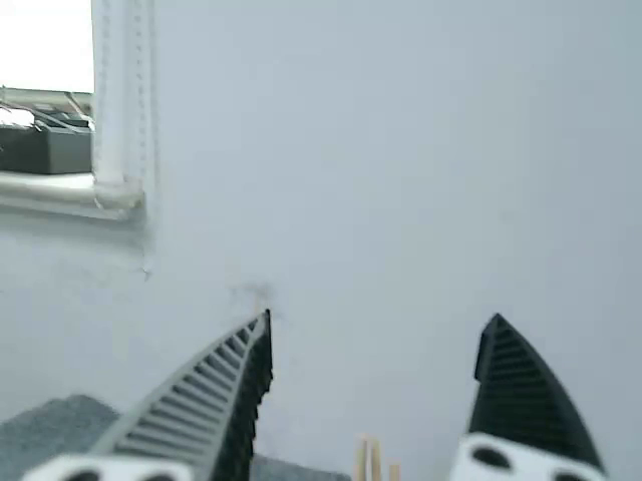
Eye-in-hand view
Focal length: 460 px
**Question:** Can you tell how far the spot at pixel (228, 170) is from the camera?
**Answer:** 17.4 inches

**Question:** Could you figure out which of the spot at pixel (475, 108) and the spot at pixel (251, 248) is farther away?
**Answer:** The spot at pixel (251, 248)

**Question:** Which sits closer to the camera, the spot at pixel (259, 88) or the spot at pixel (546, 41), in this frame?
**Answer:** The spot at pixel (546, 41)

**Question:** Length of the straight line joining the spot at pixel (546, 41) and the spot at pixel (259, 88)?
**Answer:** 9.1 inches

